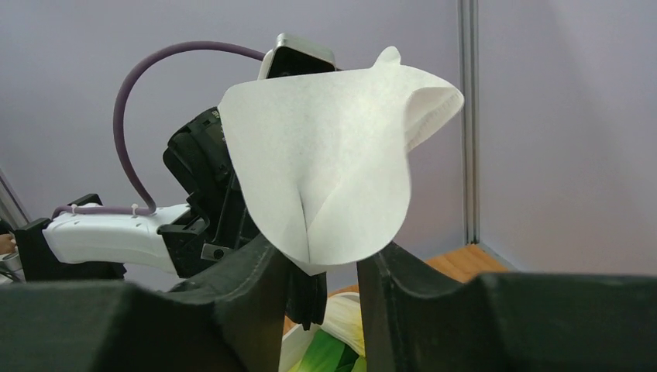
Input: How far must the end effector move forward until its tips are level with the paper near (322,129)?
A: 0.8 inches
B: 0.4 inches
Output: B
Input: sideways move needed to align with the paper near (322,129)?
Output: 0.2 inches right
